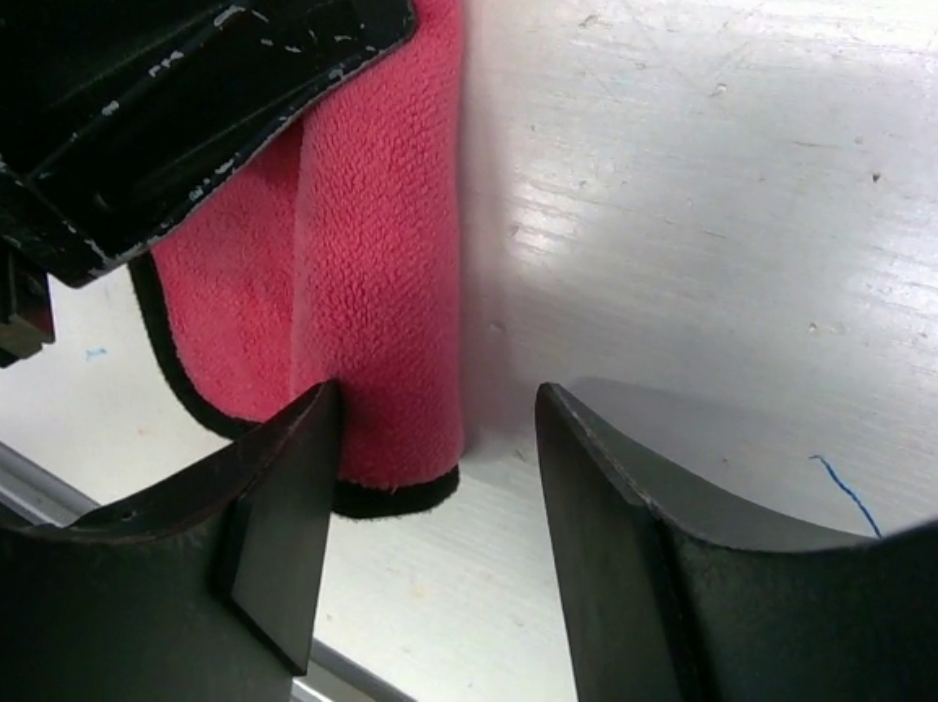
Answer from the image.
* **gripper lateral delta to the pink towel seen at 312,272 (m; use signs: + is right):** -0.028
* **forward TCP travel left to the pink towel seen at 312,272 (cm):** 1.7
